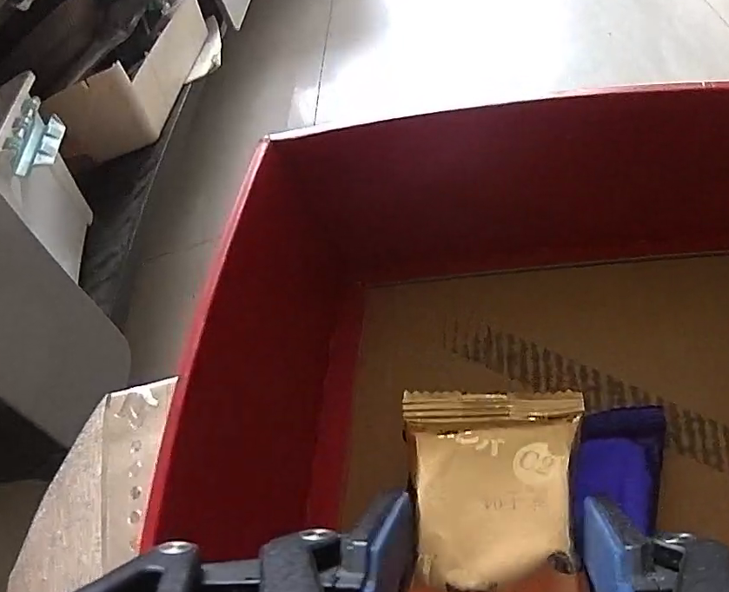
1. Could you work out the distance between the point at (532, 470) and the point at (149, 166)? Measure in inches. Round it.
The real-world distance between the point at (532, 470) and the point at (149, 166) is approximately 23 inches.
2. Need depth of the point at (253, 435) from the camera. Measure in inches. Round it.
From where the picture was taken, the point at (253, 435) is about 7 inches away.
3. The point at (283, 82) or the point at (433, 377), which one's closer?
Looking at the point at (433, 377) and the point at (283, 82), the camera sits closer to the point at (433, 377).
4. Which of these is closer to the viewer: the point at (149, 166) or the point at (225, 531)?
Depth-wise, of the point at (149, 166) and the point at (225, 531), the nearer is the point at (225, 531).
5. Is it more than 4.1 inches from the camera to the point at (709, 162)? Yes or no?
yes
